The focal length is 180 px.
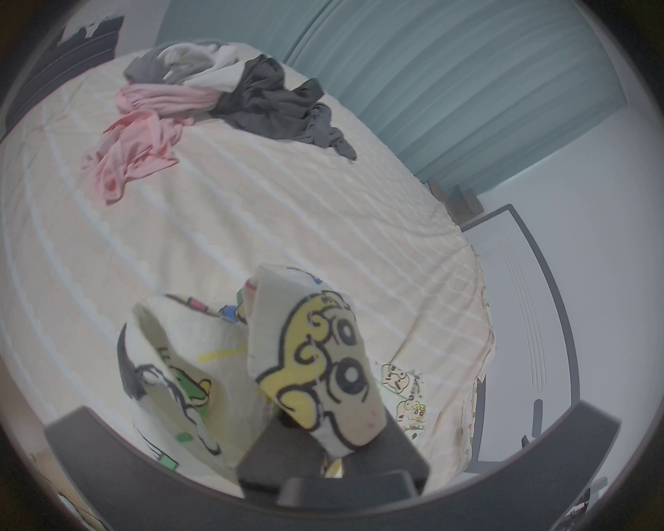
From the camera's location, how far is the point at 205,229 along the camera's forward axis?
204 mm

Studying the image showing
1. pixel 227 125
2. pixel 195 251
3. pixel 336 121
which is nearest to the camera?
pixel 195 251

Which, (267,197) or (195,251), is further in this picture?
(267,197)

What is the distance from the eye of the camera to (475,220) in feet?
3.592

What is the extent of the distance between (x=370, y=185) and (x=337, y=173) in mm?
143

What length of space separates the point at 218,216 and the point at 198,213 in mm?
29

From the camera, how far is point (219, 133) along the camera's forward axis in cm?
26.6

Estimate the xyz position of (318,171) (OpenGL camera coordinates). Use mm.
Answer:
(-30, 225, -398)

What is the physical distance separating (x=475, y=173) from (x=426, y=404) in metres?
1.638

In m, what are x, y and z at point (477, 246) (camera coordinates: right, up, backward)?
(0.969, 0.125, -0.977)

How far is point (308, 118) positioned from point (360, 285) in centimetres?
40.4

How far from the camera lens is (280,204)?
0.294 m

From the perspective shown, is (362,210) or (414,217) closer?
(362,210)

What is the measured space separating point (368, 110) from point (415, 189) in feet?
2.247

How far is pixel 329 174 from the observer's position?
42.2 centimetres

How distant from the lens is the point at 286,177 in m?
0.329

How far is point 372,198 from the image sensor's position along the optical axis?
50.1cm

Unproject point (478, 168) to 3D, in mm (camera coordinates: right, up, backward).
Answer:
(1179, 778, -1063)

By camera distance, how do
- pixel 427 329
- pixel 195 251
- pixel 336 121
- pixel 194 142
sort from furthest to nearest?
1. pixel 336 121
2. pixel 427 329
3. pixel 194 142
4. pixel 195 251

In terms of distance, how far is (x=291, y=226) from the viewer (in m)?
0.292

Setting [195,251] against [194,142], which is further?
[194,142]

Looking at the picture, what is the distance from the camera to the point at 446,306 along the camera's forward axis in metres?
0.492

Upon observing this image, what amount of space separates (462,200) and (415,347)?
136.3cm
